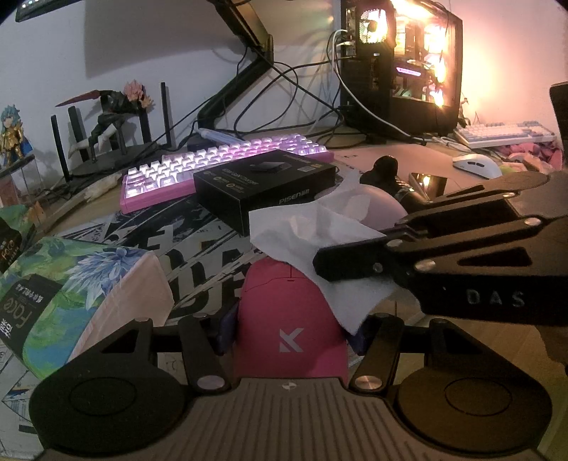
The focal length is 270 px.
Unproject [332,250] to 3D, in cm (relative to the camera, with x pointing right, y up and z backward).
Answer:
(2.1, -0.4, -13.1)

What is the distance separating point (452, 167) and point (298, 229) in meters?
0.440

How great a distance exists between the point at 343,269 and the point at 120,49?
0.657 m

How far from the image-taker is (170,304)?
0.163 meters

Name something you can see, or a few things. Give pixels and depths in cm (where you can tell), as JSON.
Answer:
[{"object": "pale pink mouse", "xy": [369, 205]}, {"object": "glowing PC case", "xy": [401, 64], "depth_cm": 52.7}, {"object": "lit pink keyboard", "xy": [184, 166], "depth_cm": 34.6}, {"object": "green tissue pack", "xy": [60, 298]}, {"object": "black Pisen box", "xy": [266, 184], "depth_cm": 24.9}, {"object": "hot-pink computer mouse", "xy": [289, 319], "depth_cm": 12.2}]

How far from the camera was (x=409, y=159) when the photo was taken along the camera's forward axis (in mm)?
447

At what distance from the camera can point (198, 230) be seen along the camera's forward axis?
0.253 m

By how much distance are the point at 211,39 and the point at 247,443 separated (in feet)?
2.285

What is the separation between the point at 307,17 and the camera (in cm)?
51.6

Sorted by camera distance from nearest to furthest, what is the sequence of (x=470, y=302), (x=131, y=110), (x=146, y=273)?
(x=470, y=302), (x=146, y=273), (x=131, y=110)

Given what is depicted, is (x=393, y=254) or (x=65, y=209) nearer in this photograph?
(x=393, y=254)

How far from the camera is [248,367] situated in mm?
112

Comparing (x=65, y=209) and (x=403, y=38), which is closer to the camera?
(x=65, y=209)

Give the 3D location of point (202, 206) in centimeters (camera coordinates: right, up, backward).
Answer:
(-10.1, 4.2, -29.2)

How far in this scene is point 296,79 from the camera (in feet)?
1.982

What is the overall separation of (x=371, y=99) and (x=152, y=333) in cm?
69.1

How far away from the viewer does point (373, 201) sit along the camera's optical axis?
229 mm

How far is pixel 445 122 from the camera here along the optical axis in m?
0.646
